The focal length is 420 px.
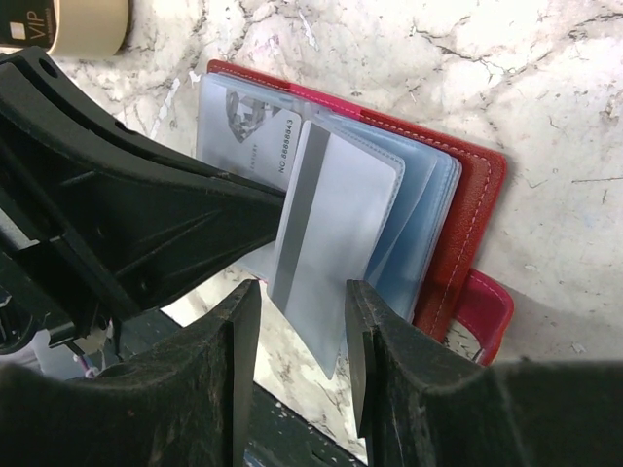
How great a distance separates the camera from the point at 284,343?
234mm

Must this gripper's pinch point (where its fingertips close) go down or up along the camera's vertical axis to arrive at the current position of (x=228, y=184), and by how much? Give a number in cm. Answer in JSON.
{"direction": "up", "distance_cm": 4.0}

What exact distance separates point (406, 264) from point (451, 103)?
57 millimetres

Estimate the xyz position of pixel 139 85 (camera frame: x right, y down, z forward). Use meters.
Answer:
(-0.114, -0.099, 0.282)

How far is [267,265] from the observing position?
20.8 centimetres

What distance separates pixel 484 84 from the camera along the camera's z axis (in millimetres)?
131

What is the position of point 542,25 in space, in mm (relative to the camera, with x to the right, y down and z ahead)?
(66, -59, 117)

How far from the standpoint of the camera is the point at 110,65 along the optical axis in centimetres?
30.6

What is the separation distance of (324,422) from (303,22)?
0.20 m

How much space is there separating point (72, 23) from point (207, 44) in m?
0.09

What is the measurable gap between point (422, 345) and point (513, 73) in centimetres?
9.0

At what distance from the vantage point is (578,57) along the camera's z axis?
113 mm

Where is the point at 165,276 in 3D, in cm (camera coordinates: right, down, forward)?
(-6.3, 1.9, 18.3)

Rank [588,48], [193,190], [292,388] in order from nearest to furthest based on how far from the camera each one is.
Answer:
[588,48] < [193,190] < [292,388]

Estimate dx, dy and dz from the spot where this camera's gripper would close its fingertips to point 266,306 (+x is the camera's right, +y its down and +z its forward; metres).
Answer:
(-0.022, 0.022, 0.089)

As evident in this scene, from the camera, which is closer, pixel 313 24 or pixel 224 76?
pixel 313 24

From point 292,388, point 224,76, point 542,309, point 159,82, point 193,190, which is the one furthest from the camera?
point 159,82

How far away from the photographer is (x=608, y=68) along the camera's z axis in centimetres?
10.9

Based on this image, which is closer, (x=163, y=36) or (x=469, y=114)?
(x=469, y=114)

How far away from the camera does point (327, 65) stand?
6.78 inches

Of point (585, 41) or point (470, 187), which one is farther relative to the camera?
point (470, 187)

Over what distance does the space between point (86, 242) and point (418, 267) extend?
4.65 inches

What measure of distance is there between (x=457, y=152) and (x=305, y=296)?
0.267ft

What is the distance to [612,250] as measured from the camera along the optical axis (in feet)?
0.38

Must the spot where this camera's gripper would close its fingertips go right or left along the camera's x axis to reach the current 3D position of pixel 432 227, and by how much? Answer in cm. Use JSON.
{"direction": "right", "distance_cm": 4.4}

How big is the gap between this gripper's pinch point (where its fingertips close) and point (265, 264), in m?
0.06

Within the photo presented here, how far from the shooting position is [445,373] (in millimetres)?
69
